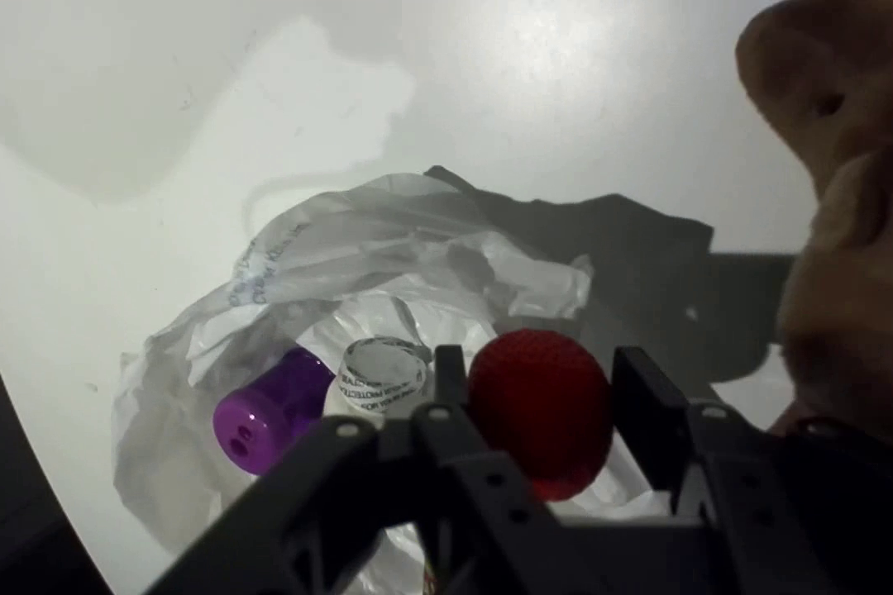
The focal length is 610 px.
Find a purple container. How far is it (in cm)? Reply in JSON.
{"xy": [275, 408], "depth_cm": 29.1}
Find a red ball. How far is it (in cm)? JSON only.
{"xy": [545, 430], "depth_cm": 15.0}
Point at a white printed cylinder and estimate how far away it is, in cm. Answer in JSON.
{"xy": [384, 377], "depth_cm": 26.7}
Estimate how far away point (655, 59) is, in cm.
20.1
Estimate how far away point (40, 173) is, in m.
0.407
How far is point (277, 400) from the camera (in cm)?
29.5
